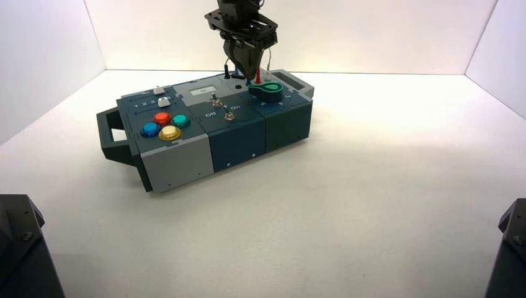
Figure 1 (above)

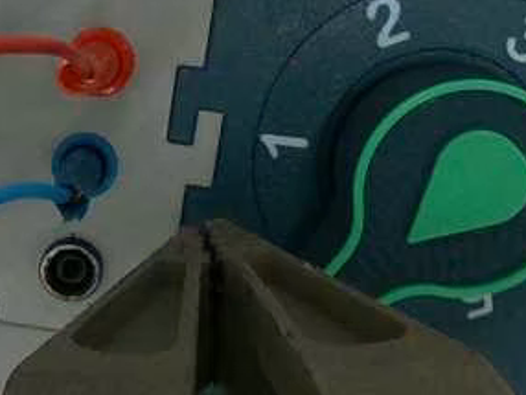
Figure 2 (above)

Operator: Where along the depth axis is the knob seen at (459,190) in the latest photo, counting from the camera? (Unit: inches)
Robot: 5.7
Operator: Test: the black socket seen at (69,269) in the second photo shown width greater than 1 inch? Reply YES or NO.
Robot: NO
